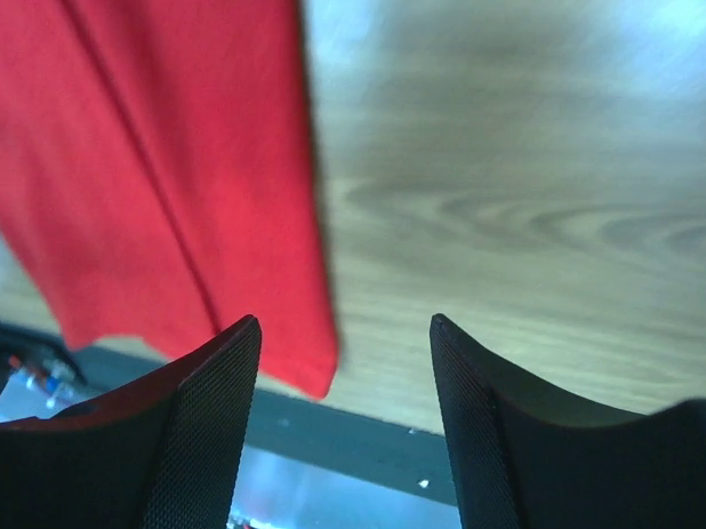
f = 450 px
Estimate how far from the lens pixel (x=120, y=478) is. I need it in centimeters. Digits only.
6.3
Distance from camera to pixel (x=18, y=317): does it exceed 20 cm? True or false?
True.
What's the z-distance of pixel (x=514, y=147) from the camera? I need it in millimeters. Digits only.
130
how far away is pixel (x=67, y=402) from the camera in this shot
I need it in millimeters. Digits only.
513
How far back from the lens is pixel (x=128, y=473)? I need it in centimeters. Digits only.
6.5
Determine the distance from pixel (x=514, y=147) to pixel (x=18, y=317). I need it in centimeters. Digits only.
40.7
